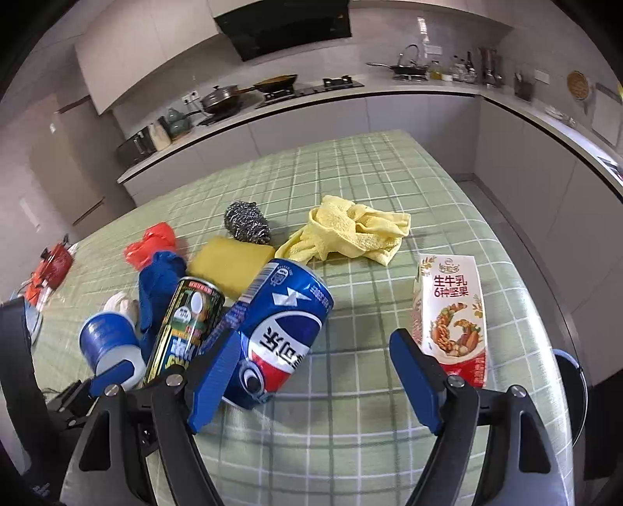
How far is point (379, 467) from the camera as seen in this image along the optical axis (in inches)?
4.41

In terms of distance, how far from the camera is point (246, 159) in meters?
1.496

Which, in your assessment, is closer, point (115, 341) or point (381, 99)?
point (115, 341)

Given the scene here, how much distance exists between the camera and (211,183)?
45.4cm

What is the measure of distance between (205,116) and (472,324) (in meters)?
2.271

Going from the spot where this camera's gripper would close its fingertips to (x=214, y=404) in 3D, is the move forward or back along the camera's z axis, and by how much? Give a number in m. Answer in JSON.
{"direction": "back", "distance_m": 0.054}

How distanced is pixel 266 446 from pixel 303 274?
130mm

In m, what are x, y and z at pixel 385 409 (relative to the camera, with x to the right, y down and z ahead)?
(0.050, 0.097, 0.139)

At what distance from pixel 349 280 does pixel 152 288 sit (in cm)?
20.5

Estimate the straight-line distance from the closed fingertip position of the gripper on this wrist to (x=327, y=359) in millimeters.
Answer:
57

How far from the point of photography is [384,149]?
376 mm

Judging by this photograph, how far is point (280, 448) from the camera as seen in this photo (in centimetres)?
13.4

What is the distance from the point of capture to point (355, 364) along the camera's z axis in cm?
16.6

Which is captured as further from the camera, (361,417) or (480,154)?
(480,154)

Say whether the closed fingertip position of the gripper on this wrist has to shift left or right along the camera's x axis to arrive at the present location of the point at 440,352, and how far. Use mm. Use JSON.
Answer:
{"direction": "right", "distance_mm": 78}

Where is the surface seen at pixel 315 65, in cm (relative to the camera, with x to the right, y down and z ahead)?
(1.6, -157.0, 136.4)

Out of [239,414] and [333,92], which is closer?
[239,414]

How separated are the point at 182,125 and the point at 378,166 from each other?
2014 mm

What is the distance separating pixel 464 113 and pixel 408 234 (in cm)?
165.6

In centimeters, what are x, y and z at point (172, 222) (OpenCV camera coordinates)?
(-26.6, -8.7, 39.0)

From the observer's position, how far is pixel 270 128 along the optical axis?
1327 mm

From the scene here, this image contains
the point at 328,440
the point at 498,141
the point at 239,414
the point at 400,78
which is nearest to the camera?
the point at 328,440

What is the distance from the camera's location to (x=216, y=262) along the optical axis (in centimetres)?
24.2

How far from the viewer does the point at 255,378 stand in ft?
0.422

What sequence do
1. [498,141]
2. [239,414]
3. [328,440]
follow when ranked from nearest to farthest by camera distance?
[328,440] < [239,414] < [498,141]

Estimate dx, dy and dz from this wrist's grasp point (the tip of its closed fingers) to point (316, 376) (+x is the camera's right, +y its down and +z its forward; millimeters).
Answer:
(1, 45, 38)

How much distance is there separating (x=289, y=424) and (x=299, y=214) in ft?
0.782
